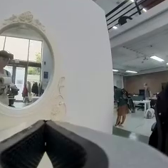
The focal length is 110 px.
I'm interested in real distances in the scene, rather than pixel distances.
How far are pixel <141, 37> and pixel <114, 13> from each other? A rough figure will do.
63 in.
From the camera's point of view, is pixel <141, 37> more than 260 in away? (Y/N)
N.
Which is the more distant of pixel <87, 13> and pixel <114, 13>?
Pixel <114, 13>.
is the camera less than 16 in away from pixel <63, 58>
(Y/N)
N.
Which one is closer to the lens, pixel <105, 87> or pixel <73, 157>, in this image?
Pixel <73, 157>.
